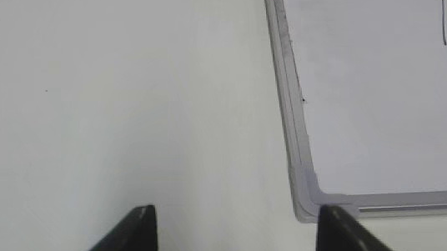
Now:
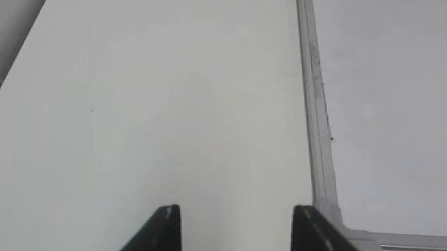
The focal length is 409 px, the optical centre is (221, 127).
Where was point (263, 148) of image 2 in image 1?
[232, 116]
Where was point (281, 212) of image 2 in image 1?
[256, 183]
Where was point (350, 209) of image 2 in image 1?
[326, 173]
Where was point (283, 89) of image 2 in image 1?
[249, 50]
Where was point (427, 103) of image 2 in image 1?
[399, 53]
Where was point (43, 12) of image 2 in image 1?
out of view
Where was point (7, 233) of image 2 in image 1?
out of view
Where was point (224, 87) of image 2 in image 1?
[186, 53]
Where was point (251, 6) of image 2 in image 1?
out of view
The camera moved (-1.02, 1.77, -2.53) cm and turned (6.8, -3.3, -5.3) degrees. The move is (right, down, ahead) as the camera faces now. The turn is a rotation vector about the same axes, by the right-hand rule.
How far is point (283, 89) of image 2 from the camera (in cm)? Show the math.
In image 1: (249, 50)
Lens distortion: small
Corrected for the turn = (249, 50) rotated by (-6.8, 3.3, 5.3) degrees = (277, 103)
Parallax in y = 103 − 89 = 14 px
Pixels from centre = 103 − 127 = -24 px
Depth = (focal length × move down − pixels from centre × move ahead) ÷ parallax = (409 × 1.77 − (-24) × (-2.53)) ÷ 14 = (723.93 − 60.72) ÷ 14 = 663.21 ÷ 14 = 47.4 cm
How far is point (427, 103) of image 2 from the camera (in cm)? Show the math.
In image 1: (399, 53)
Lens distortion: small
Corrected for the turn = (399, 53) rotated by (-6.8, 3.3, 5.3) degrees = (429, 119)
Parallax in y = 119 − 103 = 16 px
Pixels from centre = 119 − 127 = -8 px
Depth = (focal length × move down − pixels from centre × move ahead) ÷ parallax = (409 × 1.77 − (-8) × (-2.53)) ÷ 16 = (723.93 − 20.24) ÷ 16 = 703.69 ÷ 16 = 44.0 cm
